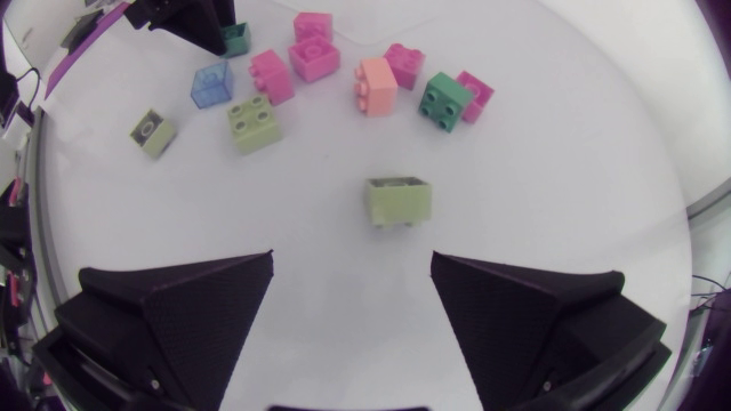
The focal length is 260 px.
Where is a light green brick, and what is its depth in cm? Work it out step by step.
Pixel: (399, 200)
Edges: (367, 202), (431, 202)
Span in pixels = 431 − 367 = 64 px
True span ≈ 3.2 cm
Depth = focal length × true span / span in pixels = 260 × 3.2 / 64 = 13.0 cm
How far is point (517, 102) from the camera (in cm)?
20.2
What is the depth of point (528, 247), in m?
0.151
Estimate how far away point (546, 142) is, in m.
0.187
